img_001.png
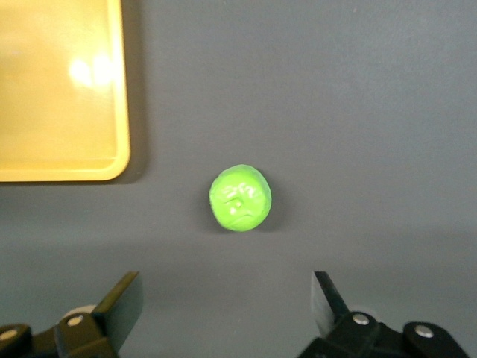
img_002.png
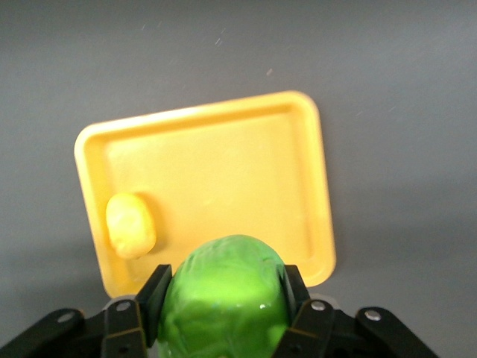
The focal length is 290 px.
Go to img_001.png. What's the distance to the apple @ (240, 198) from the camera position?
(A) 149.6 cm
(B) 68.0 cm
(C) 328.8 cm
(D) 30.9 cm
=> D
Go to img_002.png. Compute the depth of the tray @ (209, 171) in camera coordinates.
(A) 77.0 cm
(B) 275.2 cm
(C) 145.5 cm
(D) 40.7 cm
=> D
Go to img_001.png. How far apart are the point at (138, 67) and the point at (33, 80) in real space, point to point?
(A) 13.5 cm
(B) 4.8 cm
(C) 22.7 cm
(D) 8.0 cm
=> A
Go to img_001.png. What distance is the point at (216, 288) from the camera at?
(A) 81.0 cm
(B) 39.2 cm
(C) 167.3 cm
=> B
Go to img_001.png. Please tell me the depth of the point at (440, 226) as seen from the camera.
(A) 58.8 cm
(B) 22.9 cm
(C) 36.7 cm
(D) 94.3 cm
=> C
